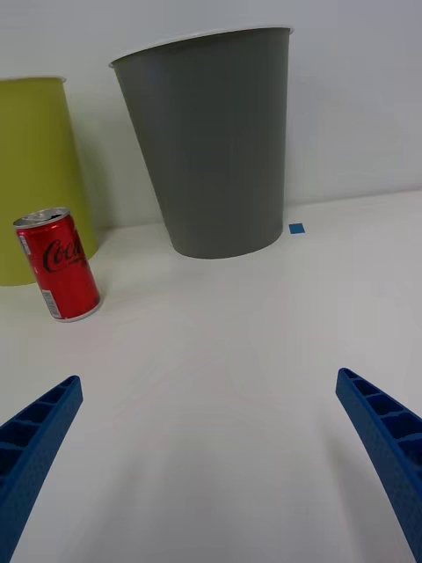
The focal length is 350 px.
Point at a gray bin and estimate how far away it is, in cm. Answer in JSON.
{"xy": [211, 134], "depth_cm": 35.6}
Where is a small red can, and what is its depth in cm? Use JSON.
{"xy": [53, 247], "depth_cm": 31.3}
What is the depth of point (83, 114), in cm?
52.4
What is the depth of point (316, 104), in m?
0.501
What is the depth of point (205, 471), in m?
0.190
